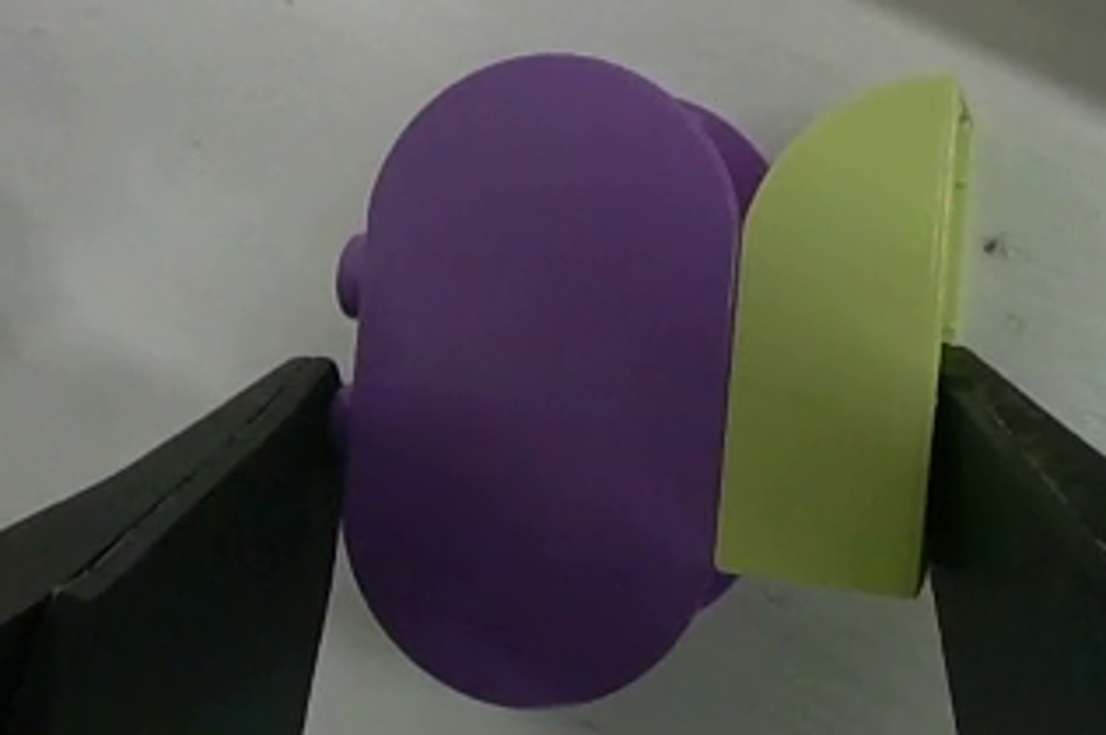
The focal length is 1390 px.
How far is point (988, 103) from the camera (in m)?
0.154
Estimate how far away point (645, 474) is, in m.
0.128
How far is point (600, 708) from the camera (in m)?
0.161
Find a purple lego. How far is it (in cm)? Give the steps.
Location: (540, 274)
Edges: (506, 705), (566, 57)
Span in the image = sqrt((566 - 506)**2 + (705 - 57)**2) = 651 px
True span ~ 6.2 cm
Depth = focal length * true span / span in the image = 1390 * 6.2 / 651 = 13.2 cm
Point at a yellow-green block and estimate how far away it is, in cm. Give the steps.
Location: (852, 267)
Edges: (816, 582), (870, 92)
Span in the image = sqrt((870 - 816)**2 + (582 - 92)**2) = 493 px
True span ~ 4.5 cm
Depth = focal length * true span / span in the image = 1390 * 4.5 / 493 = 12.7 cm
